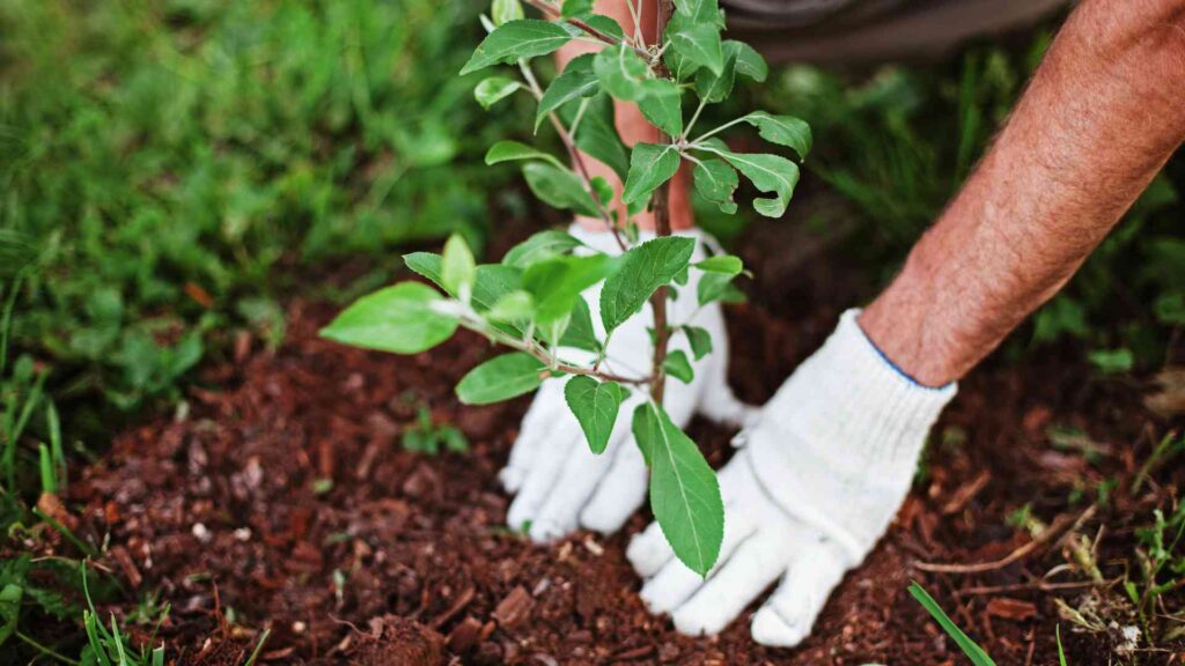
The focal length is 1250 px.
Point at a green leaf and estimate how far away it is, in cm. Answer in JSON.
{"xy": [681, 489], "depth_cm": 61.3}
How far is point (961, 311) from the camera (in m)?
0.68
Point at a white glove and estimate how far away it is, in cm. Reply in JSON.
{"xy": [802, 493], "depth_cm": 73.4}
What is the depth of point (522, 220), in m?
0.97
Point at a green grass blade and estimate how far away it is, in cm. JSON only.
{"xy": [56, 443], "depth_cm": 76.6}
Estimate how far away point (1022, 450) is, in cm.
80.5
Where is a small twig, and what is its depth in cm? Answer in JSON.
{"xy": [1014, 555], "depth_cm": 74.1}
